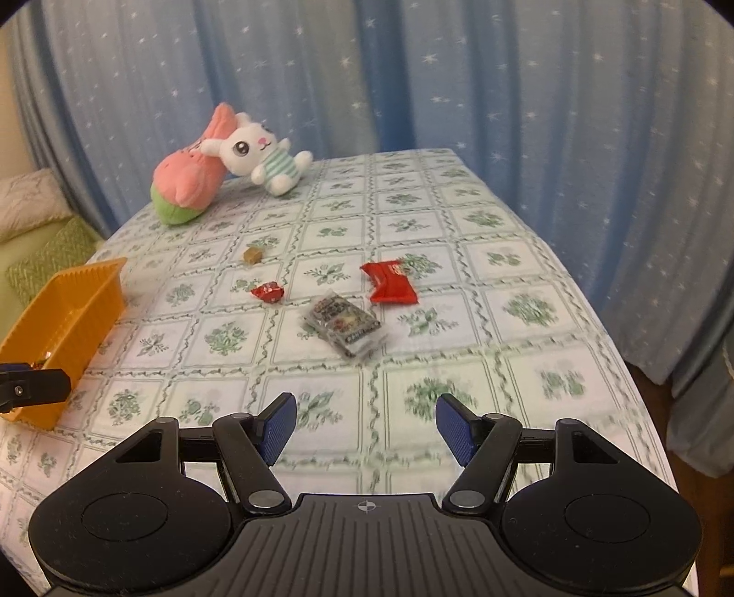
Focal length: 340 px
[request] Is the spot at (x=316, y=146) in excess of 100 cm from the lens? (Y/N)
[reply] N
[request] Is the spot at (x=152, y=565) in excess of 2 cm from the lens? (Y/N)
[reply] Y
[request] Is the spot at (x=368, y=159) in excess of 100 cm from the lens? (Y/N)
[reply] N
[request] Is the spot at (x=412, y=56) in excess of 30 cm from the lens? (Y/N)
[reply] Y
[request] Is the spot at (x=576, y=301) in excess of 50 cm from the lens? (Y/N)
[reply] N
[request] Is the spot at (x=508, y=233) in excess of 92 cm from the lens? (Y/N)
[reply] N
